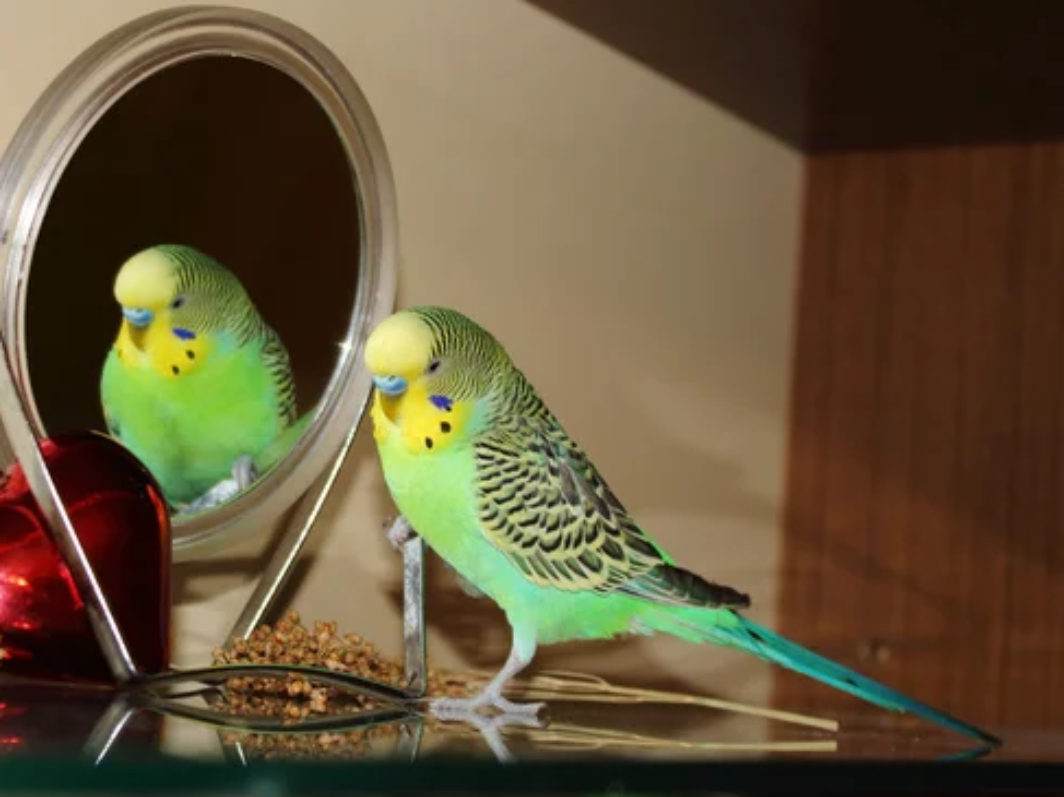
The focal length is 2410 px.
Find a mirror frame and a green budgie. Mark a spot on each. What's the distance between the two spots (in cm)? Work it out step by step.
Mirror frame: pixel (68, 134), depth ≈ 64.3 cm
Green budgie: pixel (545, 514), depth ≈ 62.8 cm
Difference across the image ≈ 16.2 cm
Depth difference = 64.3 − 62.8 = 1.5 cm
Total distance = √(difference across the image² + depth difference²) = √(16.2² + 1.5²) = 16.3 cm
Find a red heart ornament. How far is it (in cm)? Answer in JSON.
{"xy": [33, 568], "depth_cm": 60.3}
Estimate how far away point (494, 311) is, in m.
0.86
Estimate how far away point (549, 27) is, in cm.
89.5
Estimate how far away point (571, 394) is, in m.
0.91
